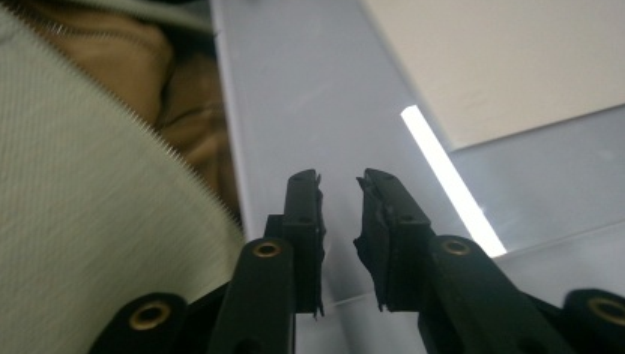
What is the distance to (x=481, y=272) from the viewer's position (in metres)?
0.06

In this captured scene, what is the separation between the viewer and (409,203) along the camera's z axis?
0.08 metres

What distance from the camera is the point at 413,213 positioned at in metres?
0.08

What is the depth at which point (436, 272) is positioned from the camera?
0.06 m

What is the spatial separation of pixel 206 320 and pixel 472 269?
2.01 inches

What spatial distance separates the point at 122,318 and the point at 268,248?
0.095 feet

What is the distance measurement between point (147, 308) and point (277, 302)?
0.075 ft

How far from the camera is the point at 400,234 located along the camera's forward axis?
7.4 centimetres

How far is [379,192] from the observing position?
8.9 cm

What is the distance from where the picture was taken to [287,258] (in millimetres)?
66

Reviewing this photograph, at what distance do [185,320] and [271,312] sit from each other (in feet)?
0.05

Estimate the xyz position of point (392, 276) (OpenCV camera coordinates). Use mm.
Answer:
(19, 23, 76)

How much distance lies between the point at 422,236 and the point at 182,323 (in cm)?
5.2

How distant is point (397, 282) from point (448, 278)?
19 mm

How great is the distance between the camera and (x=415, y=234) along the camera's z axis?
0.241ft

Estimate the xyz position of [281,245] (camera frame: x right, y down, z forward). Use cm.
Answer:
(-0.7, 1.5, 7.0)

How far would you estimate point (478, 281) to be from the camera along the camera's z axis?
58 mm

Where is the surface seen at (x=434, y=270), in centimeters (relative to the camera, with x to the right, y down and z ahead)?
(2.4, 1.8, 6.4)
